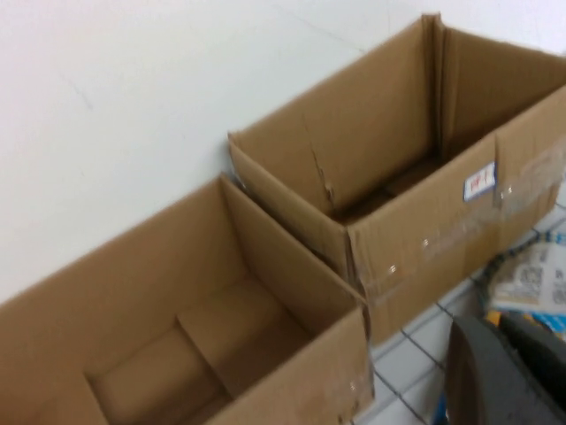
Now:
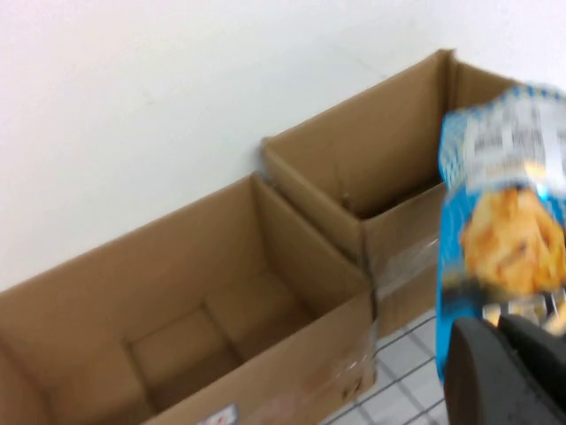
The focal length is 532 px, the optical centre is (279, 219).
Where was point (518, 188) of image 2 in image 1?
moved
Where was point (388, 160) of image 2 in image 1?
[372, 144]
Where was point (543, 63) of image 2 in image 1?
[535, 22]
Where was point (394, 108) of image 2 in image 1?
[375, 86]
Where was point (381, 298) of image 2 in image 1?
[374, 308]
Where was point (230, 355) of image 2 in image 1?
[210, 380]
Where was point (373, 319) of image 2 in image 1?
[367, 338]
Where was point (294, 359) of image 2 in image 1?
[279, 399]
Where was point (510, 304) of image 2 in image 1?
hidden
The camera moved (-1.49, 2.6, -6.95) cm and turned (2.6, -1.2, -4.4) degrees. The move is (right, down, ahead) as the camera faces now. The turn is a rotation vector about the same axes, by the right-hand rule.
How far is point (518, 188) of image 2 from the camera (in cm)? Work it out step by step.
In image 1: it moved, so can't triangulate
Depth ≈ 31.1 cm
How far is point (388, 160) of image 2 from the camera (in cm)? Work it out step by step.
In image 1: (372, 144)
Lens distortion: small
With the camera's turn undone = (372, 144) rotated by (-2.6, 1.2, 4.4) degrees = (388, 176)
Parallax in y = 176 - 160 = 16 px
Pixels from centre = 176 - 219 = -43 px
Depth = (focal length * move down - pixels from centre * move ahead) / parallax = (532 * 2.6 - (-43) * (-6.95)) / 16 = (1383.2 - 298.85) / 16 = 1084.35 / 16 = 67.8 cm
